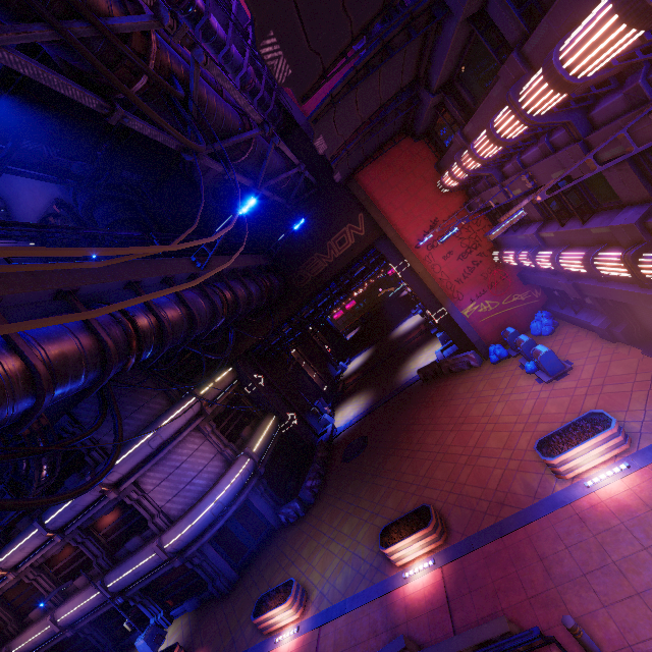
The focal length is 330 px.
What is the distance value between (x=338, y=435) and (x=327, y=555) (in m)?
10.3

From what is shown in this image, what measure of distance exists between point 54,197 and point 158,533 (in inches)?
1016

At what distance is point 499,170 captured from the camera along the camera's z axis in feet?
39.6

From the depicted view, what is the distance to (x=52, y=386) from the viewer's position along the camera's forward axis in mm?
5719

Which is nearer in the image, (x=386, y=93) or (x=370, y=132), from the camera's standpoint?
(x=386, y=93)

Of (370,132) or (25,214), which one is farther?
(25,214)

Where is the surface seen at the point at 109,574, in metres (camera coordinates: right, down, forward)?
(-11.55, 13.23, 17.39)

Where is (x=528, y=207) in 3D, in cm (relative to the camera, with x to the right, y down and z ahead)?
(772, -453, 1245)

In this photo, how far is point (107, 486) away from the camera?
1588 centimetres

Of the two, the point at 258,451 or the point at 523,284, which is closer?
the point at 523,284

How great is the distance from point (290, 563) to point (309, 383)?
57.1 feet

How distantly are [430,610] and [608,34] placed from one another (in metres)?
13.1

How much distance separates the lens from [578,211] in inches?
403

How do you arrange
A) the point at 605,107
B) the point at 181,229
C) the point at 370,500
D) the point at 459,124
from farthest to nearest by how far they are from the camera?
1. the point at 181,229
2. the point at 370,500
3. the point at 459,124
4. the point at 605,107

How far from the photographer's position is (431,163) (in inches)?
659

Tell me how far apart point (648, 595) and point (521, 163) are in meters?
11.3

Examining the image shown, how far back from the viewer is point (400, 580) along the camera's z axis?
419 inches

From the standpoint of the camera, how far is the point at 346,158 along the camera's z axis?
1365cm

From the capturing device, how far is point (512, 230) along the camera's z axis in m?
14.5

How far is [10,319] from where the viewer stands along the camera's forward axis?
6500mm

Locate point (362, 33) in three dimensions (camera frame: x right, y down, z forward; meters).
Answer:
(0.80, -6.46, 7.19)

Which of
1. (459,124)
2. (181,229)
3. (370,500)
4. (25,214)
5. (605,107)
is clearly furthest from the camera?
(25,214)

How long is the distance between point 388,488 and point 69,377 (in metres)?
13.4
